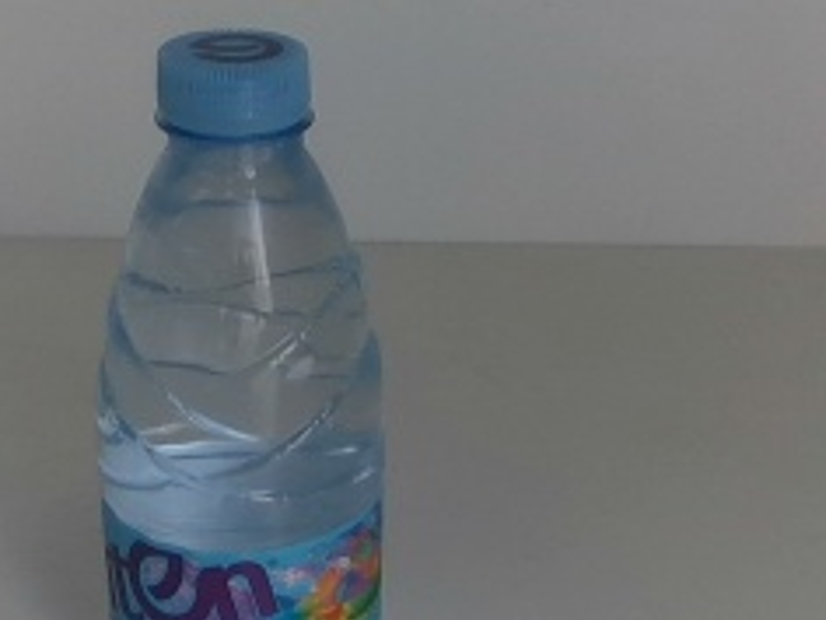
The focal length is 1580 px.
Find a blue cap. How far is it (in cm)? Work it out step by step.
Position in the image: (236, 89)
Opposite edges: (159, 84), (306, 84)
Size in the image = 306 - 159 = 147 px
Actual size ≈ 3.0 cm
Distance from the camera = focal length × actual size / size in the image = 1580 × 3.0 / 147 = 32.2 cm
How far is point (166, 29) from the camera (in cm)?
62.5
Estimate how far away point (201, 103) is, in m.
0.321
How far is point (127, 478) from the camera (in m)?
0.345
